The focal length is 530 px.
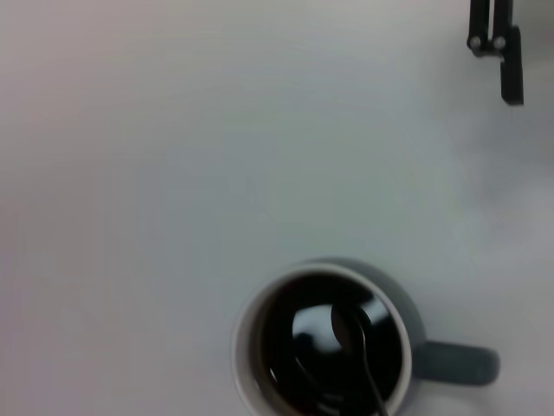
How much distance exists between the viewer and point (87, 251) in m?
0.372

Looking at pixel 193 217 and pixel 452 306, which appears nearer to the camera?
pixel 452 306

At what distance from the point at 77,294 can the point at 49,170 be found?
9.6 centimetres

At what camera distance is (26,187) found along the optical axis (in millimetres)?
396

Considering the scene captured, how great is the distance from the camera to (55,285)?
1.230ft

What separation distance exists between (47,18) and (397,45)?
273 millimetres

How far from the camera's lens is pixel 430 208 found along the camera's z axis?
0.313 m

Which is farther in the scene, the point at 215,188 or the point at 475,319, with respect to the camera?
the point at 215,188

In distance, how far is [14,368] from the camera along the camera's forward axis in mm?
373

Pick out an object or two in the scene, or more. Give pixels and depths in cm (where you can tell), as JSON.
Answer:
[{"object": "spoon bowl", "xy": [350, 329], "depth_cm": 29.6}, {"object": "cup", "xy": [243, 348]}]

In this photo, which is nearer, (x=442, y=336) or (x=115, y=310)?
(x=442, y=336)

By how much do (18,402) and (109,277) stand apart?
10.7 cm

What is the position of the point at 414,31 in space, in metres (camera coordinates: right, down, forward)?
(0.090, -0.112, 0.334)

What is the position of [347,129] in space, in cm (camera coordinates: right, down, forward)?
(4.8, -5.1, 33.5)

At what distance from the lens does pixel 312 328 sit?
302 mm

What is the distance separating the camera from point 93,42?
1.320 ft

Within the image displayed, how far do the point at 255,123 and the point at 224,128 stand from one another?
0.073 feet

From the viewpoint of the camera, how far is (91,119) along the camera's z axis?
1.283 feet
